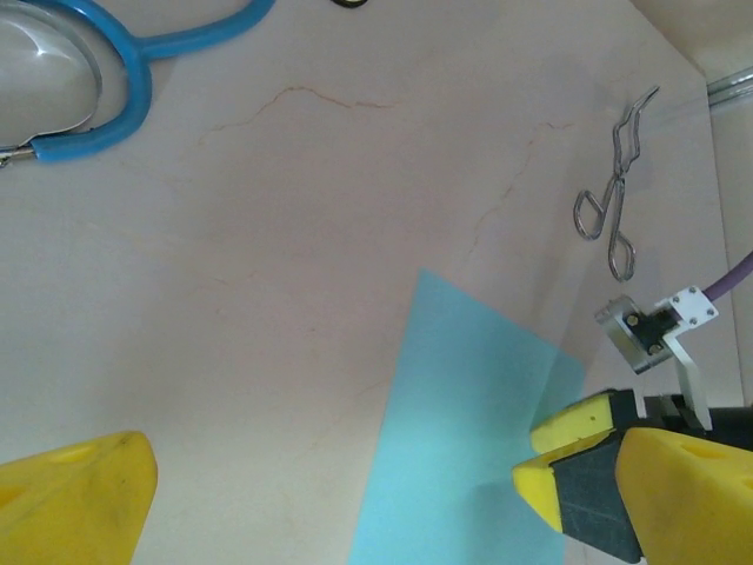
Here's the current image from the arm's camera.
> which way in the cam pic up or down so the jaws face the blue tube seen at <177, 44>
Up
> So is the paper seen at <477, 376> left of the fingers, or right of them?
Right
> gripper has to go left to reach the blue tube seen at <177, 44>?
Yes
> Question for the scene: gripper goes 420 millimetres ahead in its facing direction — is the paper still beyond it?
No
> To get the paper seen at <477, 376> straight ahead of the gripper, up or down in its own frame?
Down
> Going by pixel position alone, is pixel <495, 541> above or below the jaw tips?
Below
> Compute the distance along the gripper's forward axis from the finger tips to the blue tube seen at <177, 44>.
160 millimetres
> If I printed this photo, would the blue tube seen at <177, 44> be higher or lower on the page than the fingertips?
Higher
